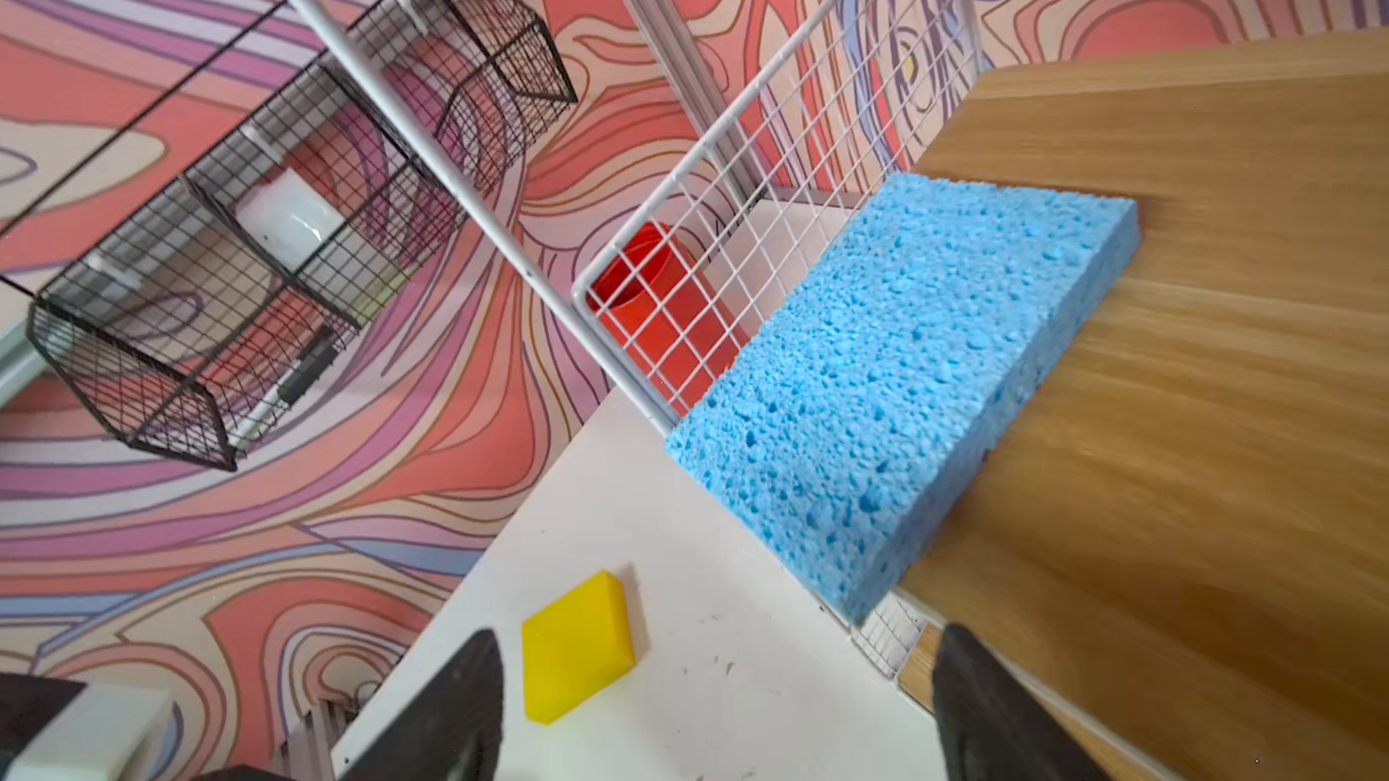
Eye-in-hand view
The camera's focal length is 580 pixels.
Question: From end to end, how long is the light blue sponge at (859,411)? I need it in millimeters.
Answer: 119mm.

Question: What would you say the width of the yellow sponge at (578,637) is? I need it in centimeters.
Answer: 9.1cm.

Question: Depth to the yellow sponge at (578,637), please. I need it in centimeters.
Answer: 44.4cm.

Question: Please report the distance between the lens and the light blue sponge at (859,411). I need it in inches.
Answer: 5.9in.

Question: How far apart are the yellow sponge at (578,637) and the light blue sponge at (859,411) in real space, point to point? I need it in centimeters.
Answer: 38.3cm.

